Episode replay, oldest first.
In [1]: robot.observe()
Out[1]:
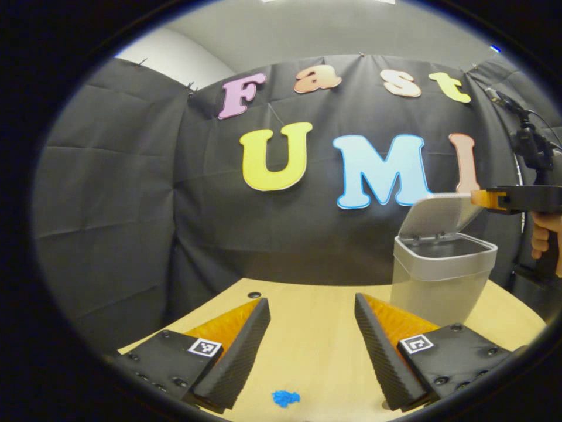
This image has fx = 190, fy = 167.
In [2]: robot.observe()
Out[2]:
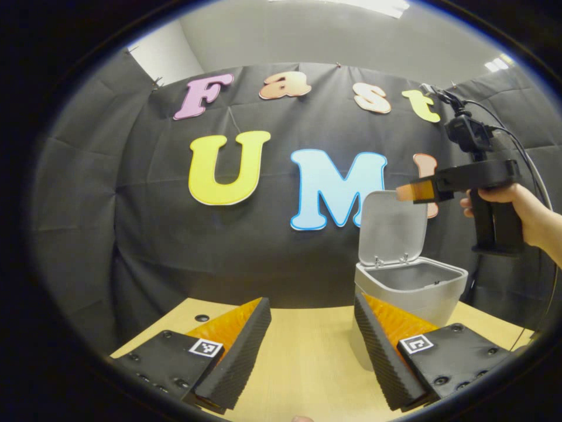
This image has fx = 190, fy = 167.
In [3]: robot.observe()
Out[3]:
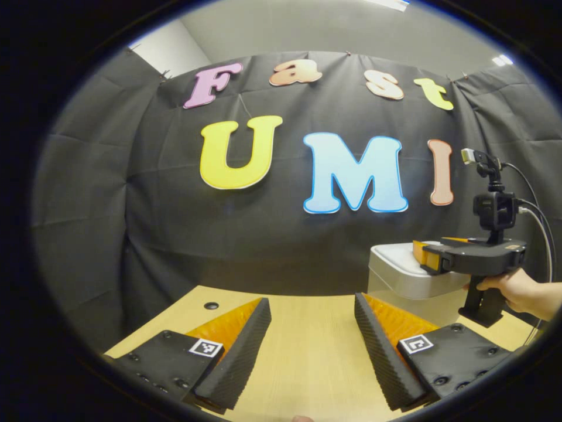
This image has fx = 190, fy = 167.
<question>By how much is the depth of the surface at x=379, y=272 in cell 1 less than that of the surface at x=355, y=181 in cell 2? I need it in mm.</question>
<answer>230 millimetres</answer>
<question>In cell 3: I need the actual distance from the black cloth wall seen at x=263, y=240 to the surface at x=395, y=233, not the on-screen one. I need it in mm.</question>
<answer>Around 526 millimetres</answer>
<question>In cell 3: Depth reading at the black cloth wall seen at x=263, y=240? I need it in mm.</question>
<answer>Around 697 millimetres</answer>
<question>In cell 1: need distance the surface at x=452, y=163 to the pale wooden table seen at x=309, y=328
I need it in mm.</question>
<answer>Around 615 millimetres</answer>
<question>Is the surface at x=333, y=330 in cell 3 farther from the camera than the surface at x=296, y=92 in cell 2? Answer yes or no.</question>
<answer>No</answer>
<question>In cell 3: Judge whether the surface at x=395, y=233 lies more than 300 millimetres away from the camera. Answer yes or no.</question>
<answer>Yes</answer>
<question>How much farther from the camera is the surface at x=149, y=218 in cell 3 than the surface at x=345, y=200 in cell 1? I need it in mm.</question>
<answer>289 millimetres</answer>
